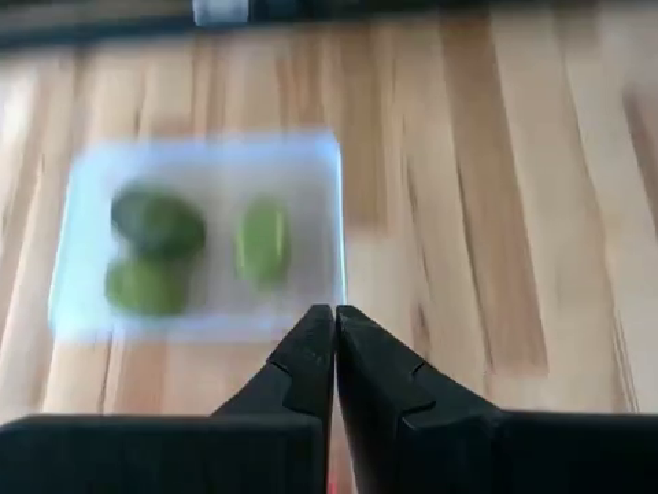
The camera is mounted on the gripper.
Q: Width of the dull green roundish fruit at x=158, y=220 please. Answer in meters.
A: From the image, the width of the dull green roundish fruit at x=158, y=220 is estimated at 0.065 meters.
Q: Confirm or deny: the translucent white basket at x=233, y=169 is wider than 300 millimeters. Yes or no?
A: no
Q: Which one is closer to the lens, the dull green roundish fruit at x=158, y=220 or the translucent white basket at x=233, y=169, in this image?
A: From the camera's viewpoint, the closer of the dull green roundish fruit at x=158, y=220 and the translucent white basket at x=233, y=169 is the dull green roundish fruit.
